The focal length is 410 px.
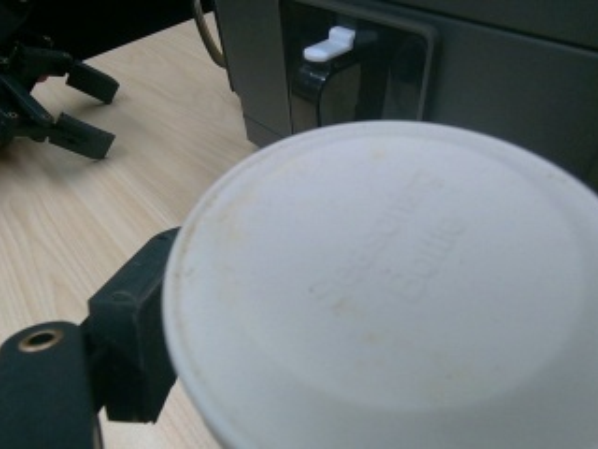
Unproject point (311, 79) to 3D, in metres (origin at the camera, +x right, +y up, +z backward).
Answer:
(0.004, 0.053, -0.148)

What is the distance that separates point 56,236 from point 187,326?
25.2 cm

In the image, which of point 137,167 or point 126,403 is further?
point 137,167

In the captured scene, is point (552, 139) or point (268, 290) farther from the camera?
point (552, 139)

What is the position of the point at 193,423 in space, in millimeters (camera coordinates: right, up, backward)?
(-48, -90, -183)

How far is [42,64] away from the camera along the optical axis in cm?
34.5

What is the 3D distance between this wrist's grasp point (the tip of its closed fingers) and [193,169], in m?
0.22

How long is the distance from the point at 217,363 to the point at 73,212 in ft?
0.89

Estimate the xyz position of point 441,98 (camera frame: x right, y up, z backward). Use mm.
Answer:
(49, 43, -139)

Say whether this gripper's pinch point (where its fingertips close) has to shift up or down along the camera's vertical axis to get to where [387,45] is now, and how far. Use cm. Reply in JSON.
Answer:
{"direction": "up", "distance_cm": 7.1}

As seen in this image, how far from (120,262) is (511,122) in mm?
225

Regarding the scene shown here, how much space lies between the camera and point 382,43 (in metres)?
0.15

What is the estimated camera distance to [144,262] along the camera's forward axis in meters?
0.08

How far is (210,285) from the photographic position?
0.07 metres

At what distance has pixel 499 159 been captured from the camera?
86 millimetres

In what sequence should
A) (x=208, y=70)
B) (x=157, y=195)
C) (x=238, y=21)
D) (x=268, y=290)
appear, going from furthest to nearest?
(x=208, y=70), (x=157, y=195), (x=238, y=21), (x=268, y=290)

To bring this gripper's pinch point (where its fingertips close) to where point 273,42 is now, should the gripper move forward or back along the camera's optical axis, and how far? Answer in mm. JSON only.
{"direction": "forward", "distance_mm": 80}

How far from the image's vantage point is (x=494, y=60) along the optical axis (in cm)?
11.9

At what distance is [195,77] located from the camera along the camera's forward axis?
1.374 ft

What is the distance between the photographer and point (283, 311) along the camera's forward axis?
6.6cm

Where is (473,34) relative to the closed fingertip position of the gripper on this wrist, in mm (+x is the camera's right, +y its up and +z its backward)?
(42, 63, -7)

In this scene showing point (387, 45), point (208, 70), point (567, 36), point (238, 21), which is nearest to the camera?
point (567, 36)

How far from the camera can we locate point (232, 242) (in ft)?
0.25

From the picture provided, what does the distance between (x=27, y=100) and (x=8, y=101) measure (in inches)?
0.46

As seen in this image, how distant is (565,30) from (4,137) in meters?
0.32

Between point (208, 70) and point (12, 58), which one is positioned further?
point (208, 70)

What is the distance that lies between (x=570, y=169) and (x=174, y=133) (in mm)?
301
